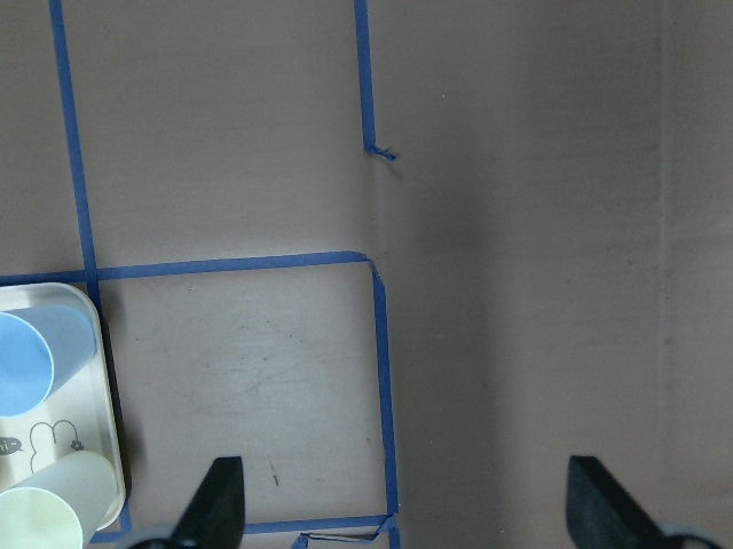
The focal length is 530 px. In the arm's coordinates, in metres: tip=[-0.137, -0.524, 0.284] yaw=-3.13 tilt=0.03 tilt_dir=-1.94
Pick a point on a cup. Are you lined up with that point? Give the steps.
Cup: pixel (47, 342)
Going straight down, the gripper lands at: (383, 315)
Error right in the picture ≈ -0.238 m
Error up in the picture ≈ -0.002 m
Picture right, in the arm's axes = (cos(yaw), sin(yaw)) = (cos(-3.13), sin(-3.13)) = (-1.000, -0.012)
Picture up, in the arm's axes = (-sin(yaw), cos(yaw)) = (0.012, -1.000)
Move = error right · picture right + error up · picture up = -0.238 · (-1.000, -0.012) + (-0.002) · (0.012, -1.000) = (0.238, 0.005) m
New position = tip + move = (-0.137, -0.524) + (0.238, 0.005) = (0.101, -0.519) m
Distance to move = √(0.238² + 0.005²) = 0.238 m
Lined up (within 0.02 m)? 0.238 ≥ 0.02, so no
